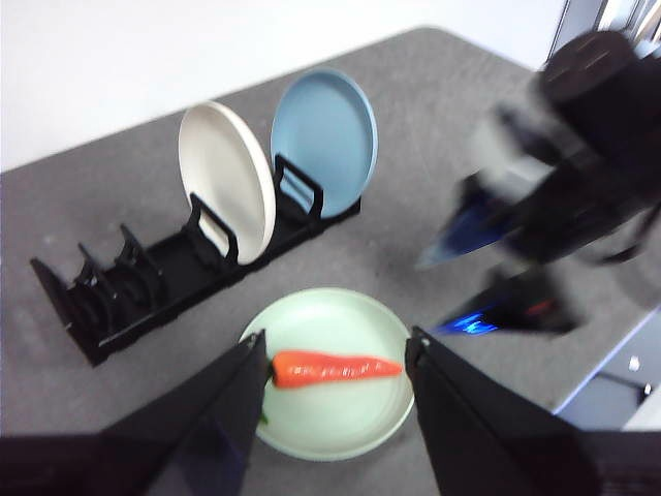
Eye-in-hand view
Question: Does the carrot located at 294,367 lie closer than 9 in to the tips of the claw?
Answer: No

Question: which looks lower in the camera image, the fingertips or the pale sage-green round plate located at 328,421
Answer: The pale sage-green round plate located at 328,421

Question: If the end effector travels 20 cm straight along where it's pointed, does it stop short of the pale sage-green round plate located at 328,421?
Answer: Yes

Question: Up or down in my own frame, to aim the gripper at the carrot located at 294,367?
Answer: Down

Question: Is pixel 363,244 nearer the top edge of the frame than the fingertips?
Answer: Yes

